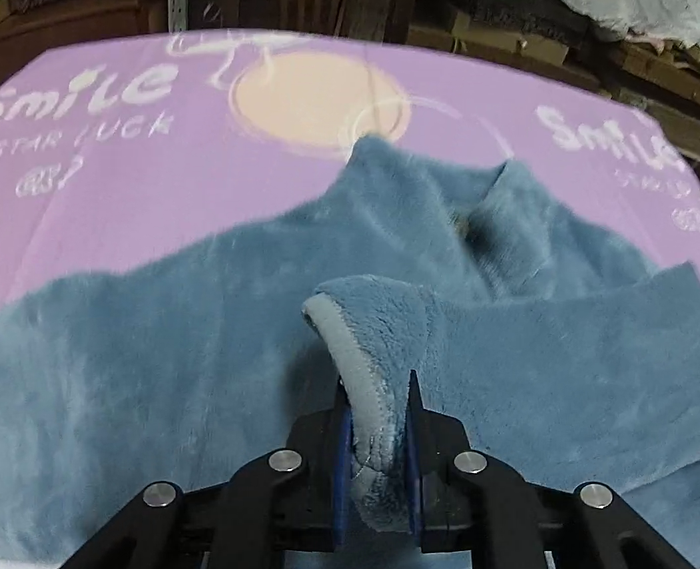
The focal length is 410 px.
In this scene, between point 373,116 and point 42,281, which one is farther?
point 373,116

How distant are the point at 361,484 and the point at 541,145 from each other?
364mm

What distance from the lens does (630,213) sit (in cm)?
31.9

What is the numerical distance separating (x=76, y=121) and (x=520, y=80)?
47.9 cm

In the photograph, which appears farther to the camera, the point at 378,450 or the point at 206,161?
the point at 206,161

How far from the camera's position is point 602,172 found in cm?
34.8

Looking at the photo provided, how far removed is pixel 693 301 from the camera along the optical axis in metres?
0.222

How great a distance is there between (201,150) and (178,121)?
0.045 metres

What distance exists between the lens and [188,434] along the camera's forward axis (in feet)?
0.470

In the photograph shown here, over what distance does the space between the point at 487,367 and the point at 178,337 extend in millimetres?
136

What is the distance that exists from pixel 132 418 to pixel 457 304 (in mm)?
153

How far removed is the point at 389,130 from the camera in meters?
0.315

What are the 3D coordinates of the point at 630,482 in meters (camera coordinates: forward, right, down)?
(0.148, 0.135, 0.099)

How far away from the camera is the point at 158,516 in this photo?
0.059 metres

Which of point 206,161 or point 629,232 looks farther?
point 629,232

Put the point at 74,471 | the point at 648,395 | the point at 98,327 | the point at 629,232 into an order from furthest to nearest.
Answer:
the point at 629,232 → the point at 648,395 → the point at 98,327 → the point at 74,471

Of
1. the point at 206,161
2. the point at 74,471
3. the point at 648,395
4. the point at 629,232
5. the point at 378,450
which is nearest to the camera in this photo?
the point at 378,450

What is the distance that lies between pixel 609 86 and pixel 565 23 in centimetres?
24.7

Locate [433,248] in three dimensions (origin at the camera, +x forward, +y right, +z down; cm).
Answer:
(22.0, 4.6, -2.0)

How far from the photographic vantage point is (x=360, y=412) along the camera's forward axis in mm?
99

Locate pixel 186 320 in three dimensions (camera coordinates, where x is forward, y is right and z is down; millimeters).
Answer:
(172, -73, 16)

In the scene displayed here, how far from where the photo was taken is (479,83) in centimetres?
39.3

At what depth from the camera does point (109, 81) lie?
0.308 metres
